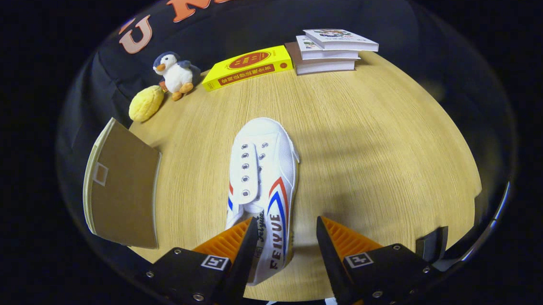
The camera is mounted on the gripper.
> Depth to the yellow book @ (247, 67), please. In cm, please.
about 36.1 centimetres
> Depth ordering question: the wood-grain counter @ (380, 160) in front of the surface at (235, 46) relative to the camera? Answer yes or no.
yes
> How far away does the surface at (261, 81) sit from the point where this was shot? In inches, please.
about 14.2 inches
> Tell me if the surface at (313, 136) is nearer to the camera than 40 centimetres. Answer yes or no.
yes
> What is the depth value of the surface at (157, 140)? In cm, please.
about 37.3 centimetres
